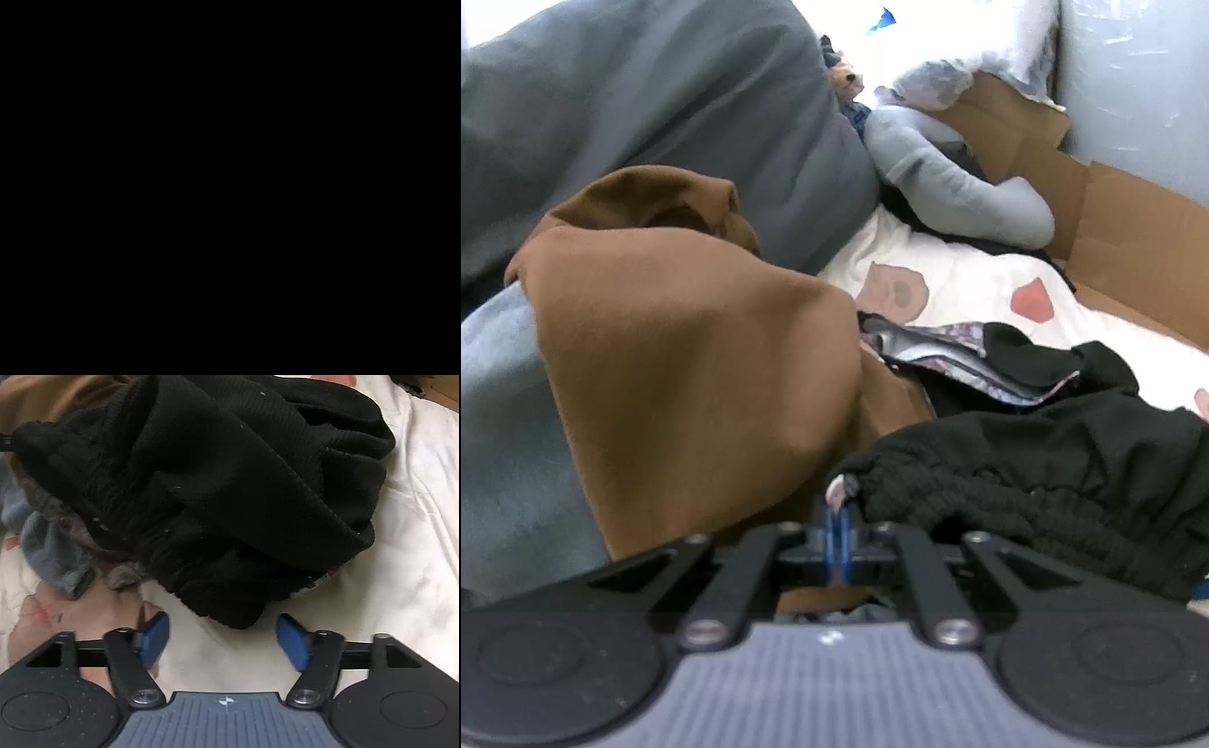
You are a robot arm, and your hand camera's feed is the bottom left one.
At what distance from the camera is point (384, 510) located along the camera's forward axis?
196mm

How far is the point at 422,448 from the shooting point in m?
0.222

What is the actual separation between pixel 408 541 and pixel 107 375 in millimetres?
351

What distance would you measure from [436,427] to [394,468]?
0.427 feet

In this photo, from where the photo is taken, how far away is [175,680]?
169mm

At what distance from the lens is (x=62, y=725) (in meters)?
0.044

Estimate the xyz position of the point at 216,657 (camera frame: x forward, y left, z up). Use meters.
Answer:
(0.173, 0.009, -0.064)

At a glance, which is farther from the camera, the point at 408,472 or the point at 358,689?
the point at 408,472

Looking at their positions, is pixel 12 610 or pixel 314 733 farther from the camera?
pixel 12 610

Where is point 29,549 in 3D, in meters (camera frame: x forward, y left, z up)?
(0.243, 0.222, 0.012)

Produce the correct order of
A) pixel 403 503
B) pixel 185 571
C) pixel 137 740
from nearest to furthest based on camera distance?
pixel 137 740 → pixel 185 571 → pixel 403 503

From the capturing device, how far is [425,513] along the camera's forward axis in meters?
0.181

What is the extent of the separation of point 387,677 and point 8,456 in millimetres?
397

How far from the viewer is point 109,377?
243mm

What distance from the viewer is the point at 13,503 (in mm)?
265

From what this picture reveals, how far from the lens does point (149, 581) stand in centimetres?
22.0

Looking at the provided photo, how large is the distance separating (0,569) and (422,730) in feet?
1.544

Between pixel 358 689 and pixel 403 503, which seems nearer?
pixel 358 689

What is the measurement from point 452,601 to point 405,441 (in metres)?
0.186

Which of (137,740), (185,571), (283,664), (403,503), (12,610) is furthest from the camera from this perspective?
(12,610)

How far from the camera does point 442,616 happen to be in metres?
0.135

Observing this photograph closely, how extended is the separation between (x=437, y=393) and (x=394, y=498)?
0.399 m

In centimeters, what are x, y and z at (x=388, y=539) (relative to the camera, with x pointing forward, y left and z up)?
(18.2, -12.1, 1.6)
